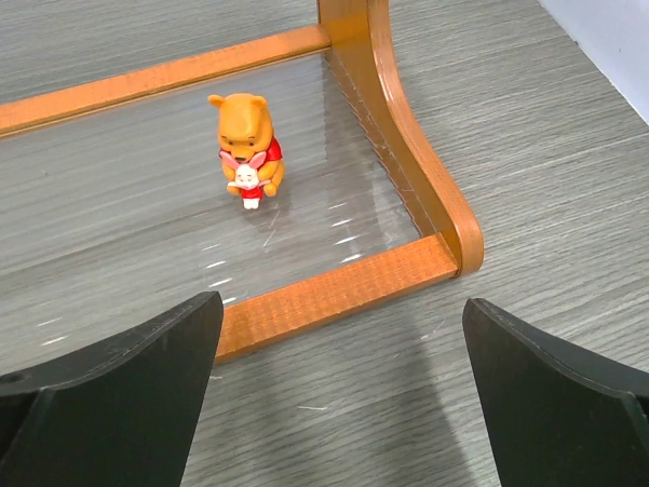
Depth-wise, along the approach, the pink toy lies in front of the fingers by 7.1 cm.
In this image, the pink toy sits on the gripper's left.
